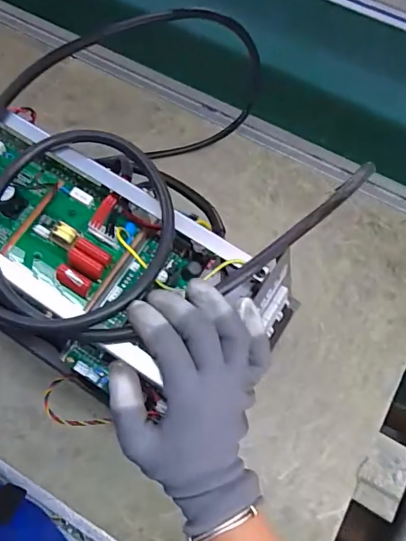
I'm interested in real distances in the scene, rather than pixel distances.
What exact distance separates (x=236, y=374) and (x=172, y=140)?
540 millimetres

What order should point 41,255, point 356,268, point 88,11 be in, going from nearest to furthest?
point 41,255 < point 356,268 < point 88,11

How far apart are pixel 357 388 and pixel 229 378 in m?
0.385

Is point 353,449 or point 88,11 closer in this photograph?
point 353,449

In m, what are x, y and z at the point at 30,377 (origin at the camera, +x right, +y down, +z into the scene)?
(-0.239, 0.148, 0.604)

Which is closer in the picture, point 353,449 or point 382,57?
point 353,449

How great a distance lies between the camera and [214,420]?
0.305m

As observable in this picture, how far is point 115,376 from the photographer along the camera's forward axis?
299mm

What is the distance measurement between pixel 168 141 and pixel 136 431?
57.1cm

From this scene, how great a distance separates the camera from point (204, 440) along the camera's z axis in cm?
30.2

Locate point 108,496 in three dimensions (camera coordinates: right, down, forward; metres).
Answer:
(-0.121, 0.287, 0.565)

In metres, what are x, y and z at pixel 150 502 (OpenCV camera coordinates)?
(-0.068, 0.291, 0.566)

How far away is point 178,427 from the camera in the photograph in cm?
30.0

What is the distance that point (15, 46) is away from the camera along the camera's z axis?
773 mm

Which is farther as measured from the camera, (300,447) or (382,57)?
(382,57)

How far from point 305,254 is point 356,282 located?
81 millimetres

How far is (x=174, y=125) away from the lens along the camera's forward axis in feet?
2.479

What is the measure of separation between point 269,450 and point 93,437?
0.232m

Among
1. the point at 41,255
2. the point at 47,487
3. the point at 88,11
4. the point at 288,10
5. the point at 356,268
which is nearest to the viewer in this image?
the point at 41,255

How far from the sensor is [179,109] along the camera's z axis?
76.0 cm

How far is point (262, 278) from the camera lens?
1.203ft

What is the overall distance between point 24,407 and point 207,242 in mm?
392

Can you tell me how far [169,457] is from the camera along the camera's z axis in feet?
0.971
